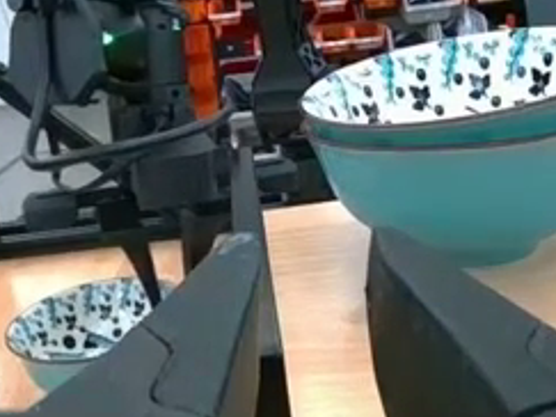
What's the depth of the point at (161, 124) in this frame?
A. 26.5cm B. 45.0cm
B.

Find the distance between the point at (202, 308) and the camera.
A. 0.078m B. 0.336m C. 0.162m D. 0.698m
A.

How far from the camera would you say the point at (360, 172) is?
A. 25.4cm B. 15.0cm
A.

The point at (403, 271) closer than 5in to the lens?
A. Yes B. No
A.

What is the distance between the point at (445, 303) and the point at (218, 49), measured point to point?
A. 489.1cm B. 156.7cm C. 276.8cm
C.

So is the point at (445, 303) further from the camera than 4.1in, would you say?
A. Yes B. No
B.

